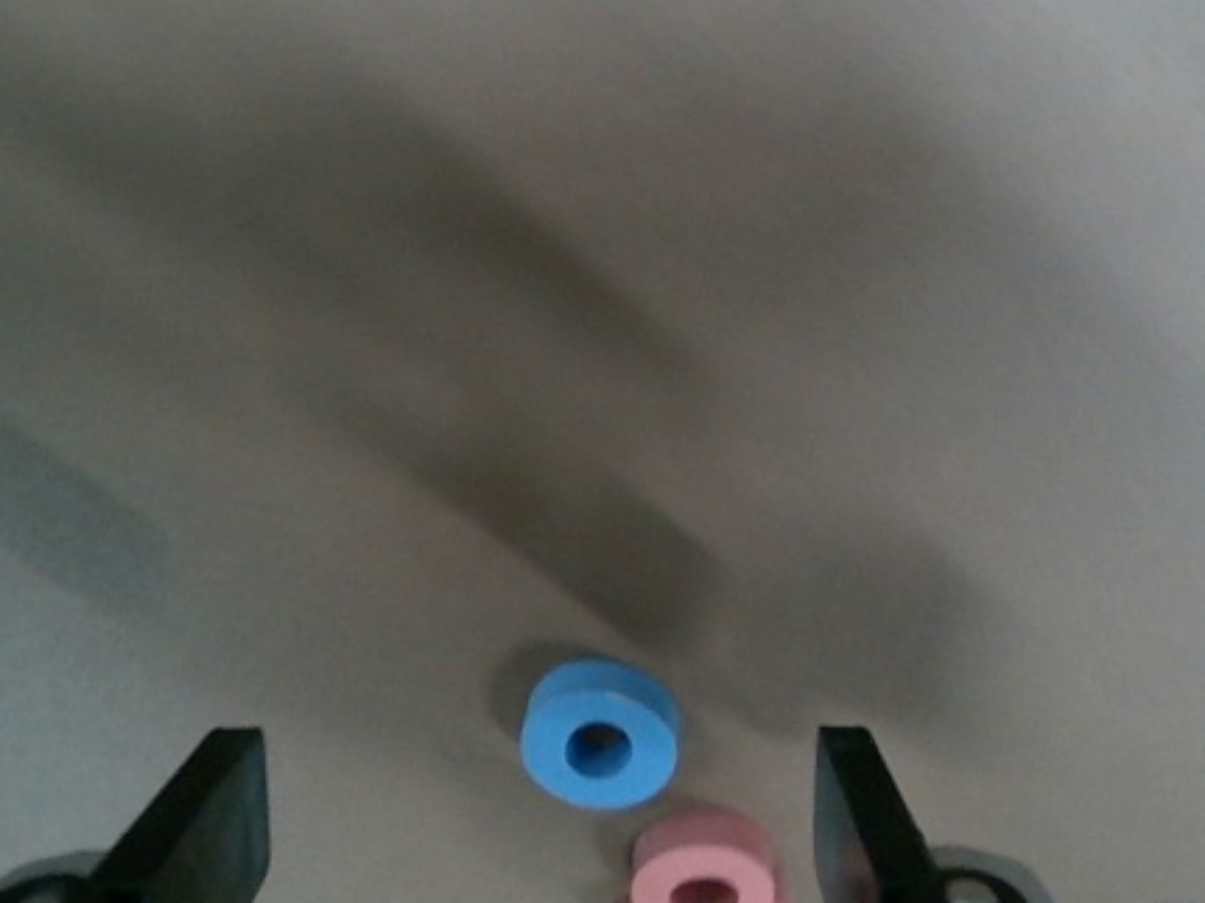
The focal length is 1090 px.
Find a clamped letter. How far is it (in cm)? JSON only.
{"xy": [703, 898], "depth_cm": 18.7}
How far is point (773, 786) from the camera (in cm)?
18.1
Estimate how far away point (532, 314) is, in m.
0.150
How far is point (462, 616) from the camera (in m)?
0.171
